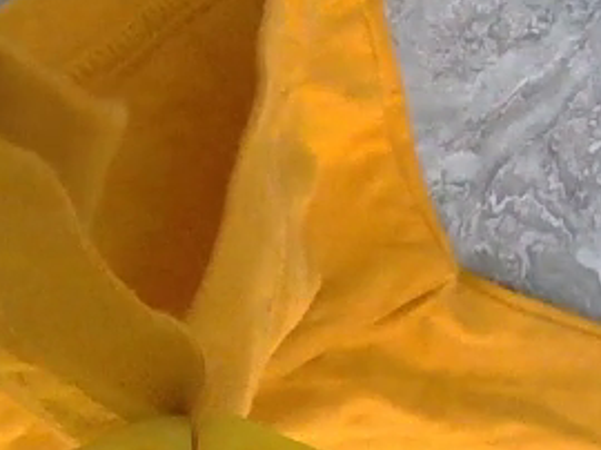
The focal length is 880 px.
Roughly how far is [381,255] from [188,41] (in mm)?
71

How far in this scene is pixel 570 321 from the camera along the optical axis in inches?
9.50

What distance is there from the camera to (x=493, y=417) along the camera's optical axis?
23.8cm

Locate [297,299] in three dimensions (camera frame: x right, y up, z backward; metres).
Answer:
(-0.001, -0.017, -0.206)

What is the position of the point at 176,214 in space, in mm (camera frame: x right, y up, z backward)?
(-28, 2, -195)

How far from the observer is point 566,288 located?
24.2cm

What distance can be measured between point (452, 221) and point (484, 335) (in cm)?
3.0

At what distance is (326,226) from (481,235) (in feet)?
0.142

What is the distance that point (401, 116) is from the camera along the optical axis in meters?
0.213

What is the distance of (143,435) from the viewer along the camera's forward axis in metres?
0.085

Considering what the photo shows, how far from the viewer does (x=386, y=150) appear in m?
0.214

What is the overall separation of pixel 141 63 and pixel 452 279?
0.095 meters

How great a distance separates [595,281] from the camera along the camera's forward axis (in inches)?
9.63

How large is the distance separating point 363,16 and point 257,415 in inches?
3.91

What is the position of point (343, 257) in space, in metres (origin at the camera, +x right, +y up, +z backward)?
(0.010, -0.007, -0.217)

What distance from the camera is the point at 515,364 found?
9.35 inches

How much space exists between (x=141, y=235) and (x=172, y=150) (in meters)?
0.020

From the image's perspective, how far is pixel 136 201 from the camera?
0.628 ft
